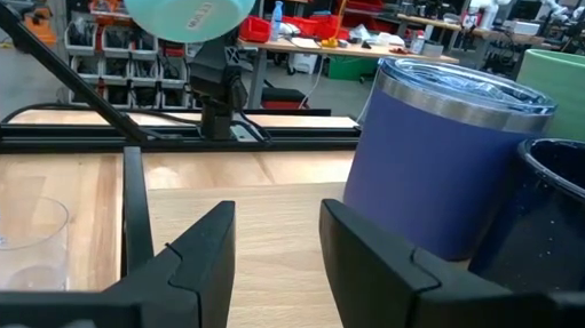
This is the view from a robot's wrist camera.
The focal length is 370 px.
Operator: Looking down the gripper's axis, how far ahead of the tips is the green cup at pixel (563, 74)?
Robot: 14.8 centimeters.
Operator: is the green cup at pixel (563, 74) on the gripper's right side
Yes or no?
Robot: Yes.
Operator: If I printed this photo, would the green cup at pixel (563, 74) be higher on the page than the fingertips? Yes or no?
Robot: Yes.
